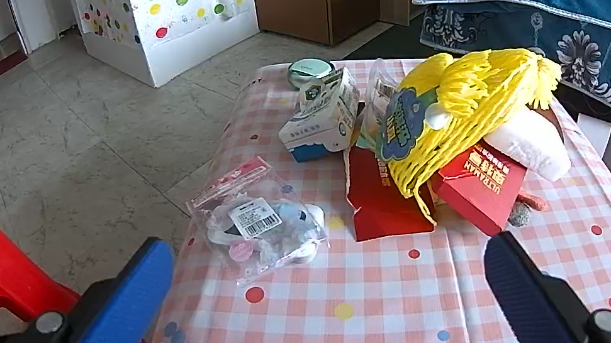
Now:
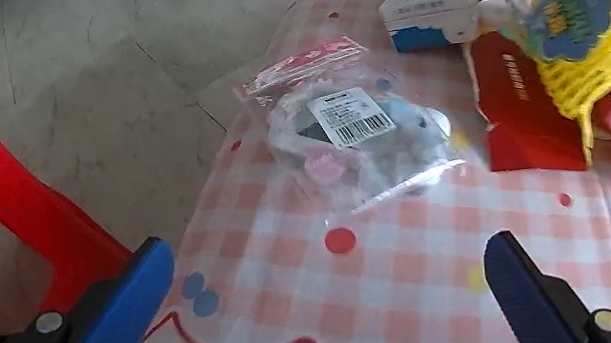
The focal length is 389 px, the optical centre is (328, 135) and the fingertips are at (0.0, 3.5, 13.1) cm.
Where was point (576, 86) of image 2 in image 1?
[404, 177]
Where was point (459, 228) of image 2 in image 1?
[330, 281]
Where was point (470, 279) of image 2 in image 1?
[337, 311]
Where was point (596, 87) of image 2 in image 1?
[418, 176]
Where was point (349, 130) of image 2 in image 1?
[253, 227]
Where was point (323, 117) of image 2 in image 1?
[238, 221]
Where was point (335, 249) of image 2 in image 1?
[252, 300]
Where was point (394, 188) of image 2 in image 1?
[281, 260]
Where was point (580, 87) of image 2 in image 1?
[407, 178]
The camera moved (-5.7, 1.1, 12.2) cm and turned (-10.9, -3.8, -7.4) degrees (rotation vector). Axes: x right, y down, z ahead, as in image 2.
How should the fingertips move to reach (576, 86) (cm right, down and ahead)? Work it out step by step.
In image 1: (404, 177)
Lens distortion: too large to triangulate
Depth by eye ≈ 18.5 cm
Right of the camera ≈ 13.9 cm
Down from the camera ≈ -2.8 cm
Offset = (right, down, depth) − fingertips = (13.9, -2.8, 18.5) − (0.0, 3.5, 13.1) = (13.9, -6.3, 5.4) cm
Between the fingers? no
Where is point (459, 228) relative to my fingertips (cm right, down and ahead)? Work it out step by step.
In image 1: (330, 281)
Lens distortion: too large to triangulate
Depth by eye ≈ 18.8 cm
Right of the camera ≈ 6.8 cm
Down from the camera ≈ 4.8 cm
Offset = (right, down, depth) − fingertips = (6.8, 4.8, 18.8) − (0.0, 3.5, 13.1) = (6.8, 1.3, 5.7) cm
Between the fingers? no
